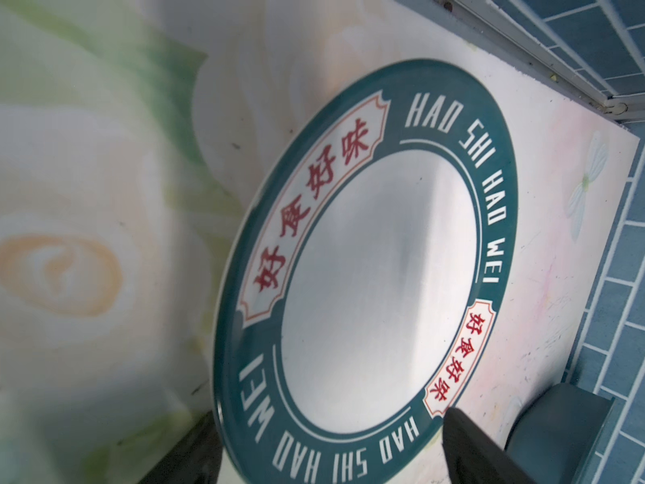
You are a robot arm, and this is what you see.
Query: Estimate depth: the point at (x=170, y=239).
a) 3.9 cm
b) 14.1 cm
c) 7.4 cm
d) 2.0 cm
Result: c) 7.4 cm
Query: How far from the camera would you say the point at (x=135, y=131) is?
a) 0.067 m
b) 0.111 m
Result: a) 0.067 m
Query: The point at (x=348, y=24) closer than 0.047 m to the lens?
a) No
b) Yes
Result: a) No
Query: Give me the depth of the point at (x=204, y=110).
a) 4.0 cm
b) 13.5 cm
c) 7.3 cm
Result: c) 7.3 cm
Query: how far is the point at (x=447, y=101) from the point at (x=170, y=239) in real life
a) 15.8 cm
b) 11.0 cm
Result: b) 11.0 cm
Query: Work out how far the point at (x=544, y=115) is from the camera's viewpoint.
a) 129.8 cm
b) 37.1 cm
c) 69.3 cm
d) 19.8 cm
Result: d) 19.8 cm
